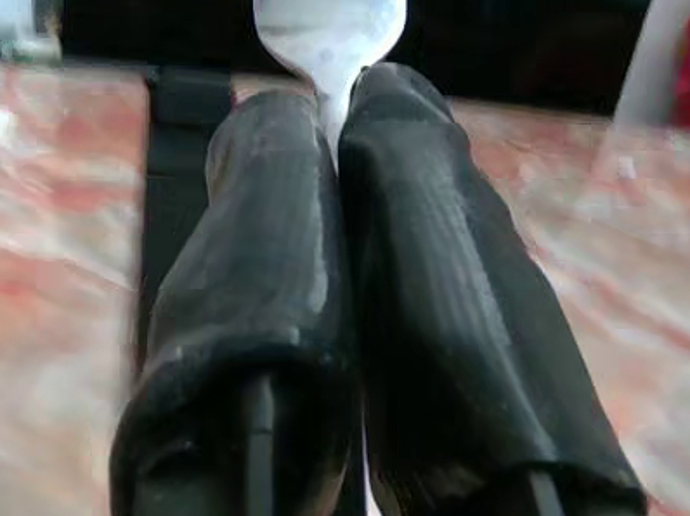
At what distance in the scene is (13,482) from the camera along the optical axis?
0.871ft

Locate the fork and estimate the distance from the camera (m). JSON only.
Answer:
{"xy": [330, 14], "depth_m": 0.103}

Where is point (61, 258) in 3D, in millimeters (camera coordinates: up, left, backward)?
(0, 168, -407)

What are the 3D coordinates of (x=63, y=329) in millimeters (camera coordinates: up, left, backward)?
(-36, 142, -350)

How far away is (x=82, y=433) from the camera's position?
0.964 feet

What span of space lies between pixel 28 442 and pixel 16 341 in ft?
0.225

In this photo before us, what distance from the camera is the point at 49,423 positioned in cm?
29.5

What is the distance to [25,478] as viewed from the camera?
10.56 inches

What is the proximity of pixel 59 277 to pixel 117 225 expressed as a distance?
74mm

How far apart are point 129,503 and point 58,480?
228 mm

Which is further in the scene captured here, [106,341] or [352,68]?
[106,341]

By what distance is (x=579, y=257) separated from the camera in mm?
530

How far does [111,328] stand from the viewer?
0.360 m

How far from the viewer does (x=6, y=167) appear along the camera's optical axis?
503mm

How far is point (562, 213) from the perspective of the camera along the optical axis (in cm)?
60.8

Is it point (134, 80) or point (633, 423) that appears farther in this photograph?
point (134, 80)

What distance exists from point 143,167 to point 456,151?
1.667 ft

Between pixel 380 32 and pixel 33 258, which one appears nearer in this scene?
pixel 380 32
